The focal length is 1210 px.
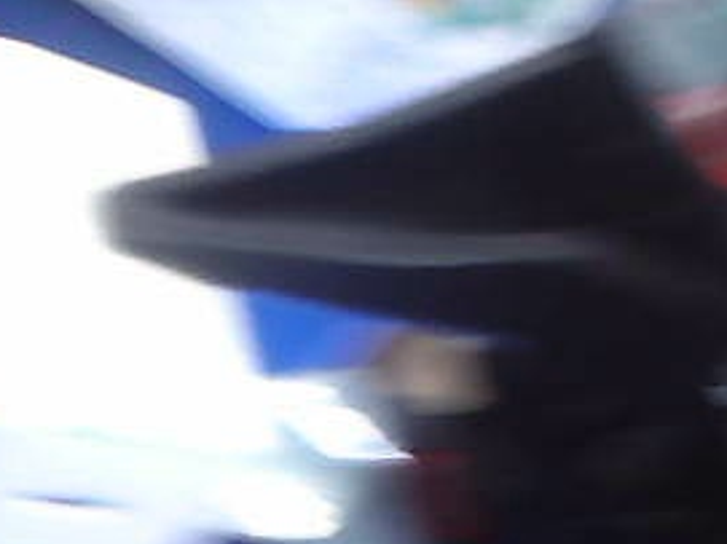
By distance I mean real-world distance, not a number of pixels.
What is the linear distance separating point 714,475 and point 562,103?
0.06 m

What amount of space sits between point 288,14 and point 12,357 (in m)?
0.53

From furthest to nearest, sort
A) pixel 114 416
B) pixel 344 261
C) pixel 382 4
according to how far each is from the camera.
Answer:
pixel 382 4 → pixel 344 261 → pixel 114 416

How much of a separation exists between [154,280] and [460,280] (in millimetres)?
39

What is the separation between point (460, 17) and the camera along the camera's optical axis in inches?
24.91

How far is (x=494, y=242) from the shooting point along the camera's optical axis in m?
0.16

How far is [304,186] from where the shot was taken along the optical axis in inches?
6.49

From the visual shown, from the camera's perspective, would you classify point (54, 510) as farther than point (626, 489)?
No

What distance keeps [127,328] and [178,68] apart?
536 mm

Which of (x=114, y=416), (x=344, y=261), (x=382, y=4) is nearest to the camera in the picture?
(x=114, y=416)

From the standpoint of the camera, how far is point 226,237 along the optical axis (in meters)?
0.15

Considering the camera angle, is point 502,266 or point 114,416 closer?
point 114,416

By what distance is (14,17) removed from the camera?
65.0cm

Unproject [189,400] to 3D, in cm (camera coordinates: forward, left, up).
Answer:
(13.6, 1.9, -1.4)

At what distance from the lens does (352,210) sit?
0.546 ft

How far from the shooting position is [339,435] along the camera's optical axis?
0.700 feet

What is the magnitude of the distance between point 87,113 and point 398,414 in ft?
0.27

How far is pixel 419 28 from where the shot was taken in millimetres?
637

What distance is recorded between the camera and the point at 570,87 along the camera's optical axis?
181 mm

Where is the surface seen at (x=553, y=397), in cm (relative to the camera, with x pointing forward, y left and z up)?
(19.0, -3.0, -2.0)

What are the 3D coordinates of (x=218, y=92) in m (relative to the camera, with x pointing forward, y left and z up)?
(0.663, 0.077, 0.096)

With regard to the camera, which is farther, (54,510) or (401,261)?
(401,261)
